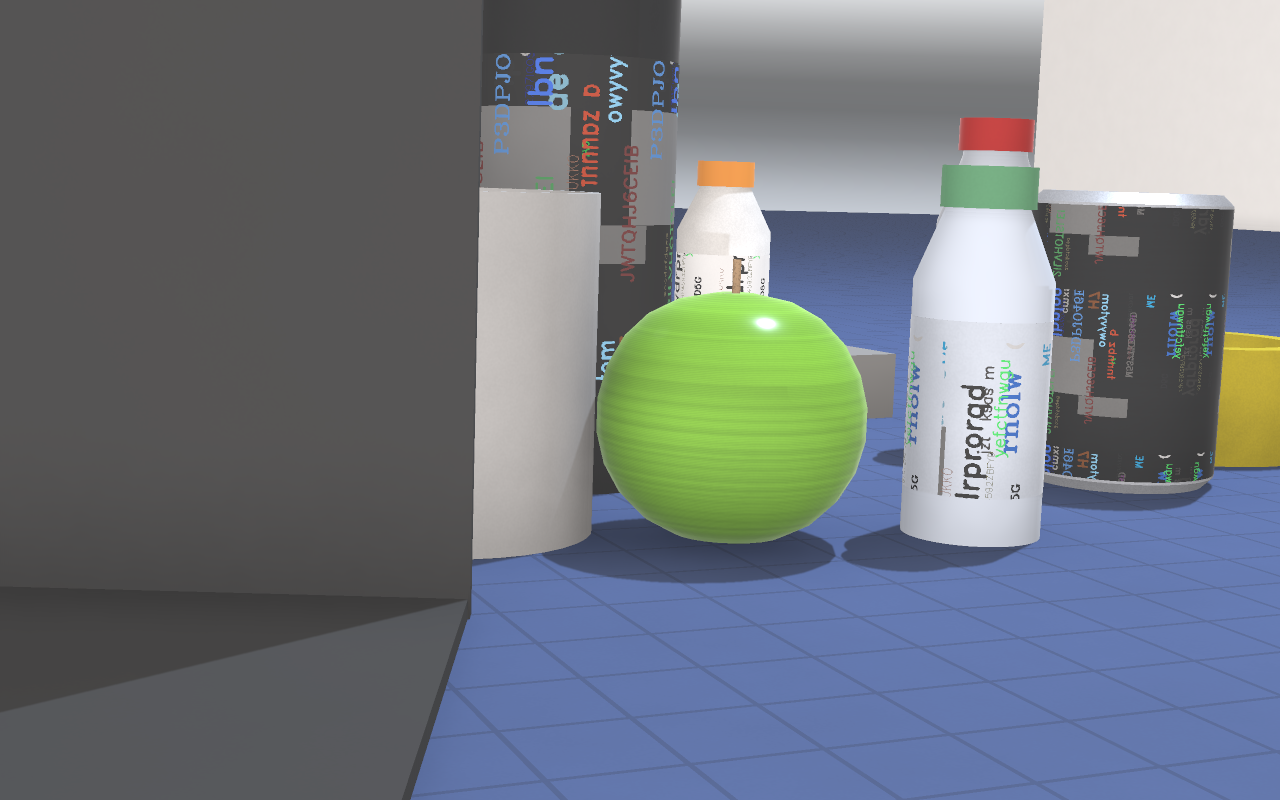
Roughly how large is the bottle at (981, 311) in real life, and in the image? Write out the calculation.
Real size ≈ 11.6 cm
Opposite edges: (969, 545), (990, 166)
Size in the image = √((990 − 969)² + (545 − 166)²) = 380 px
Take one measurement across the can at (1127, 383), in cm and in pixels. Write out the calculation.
Real size ≈ 10.9 cm
Opposite edges: (1124, 492), (1134, 192)
Size in the image = √((1134 − 1124)² + (492 − 192)²) = 300 px
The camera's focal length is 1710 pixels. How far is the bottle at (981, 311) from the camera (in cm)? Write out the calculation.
Distance from the camera = focal length × real size ÷ size in the image = 1710 × 11.6 ÷ 380 = 52.2 cm
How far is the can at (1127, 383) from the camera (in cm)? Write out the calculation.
Distance from the camera = focal length × real size ÷ size in the image = 1710 × 10.9 ÷ 300 = 62.1 cm
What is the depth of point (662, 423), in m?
0.488
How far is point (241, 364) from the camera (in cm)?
41.5
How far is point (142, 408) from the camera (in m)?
0.416
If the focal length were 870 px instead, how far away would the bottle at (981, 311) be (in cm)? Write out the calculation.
Distance from the camera = focal length × real size ÷ size in the image = 870 × 11.6 ÷ 380 = 26.6 cm
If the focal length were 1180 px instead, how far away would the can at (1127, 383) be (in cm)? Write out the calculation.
Distance from the camera = focal length × real size ÷ size in the image = 1180 × 10.9 ÷ 300 = 42.9 cm
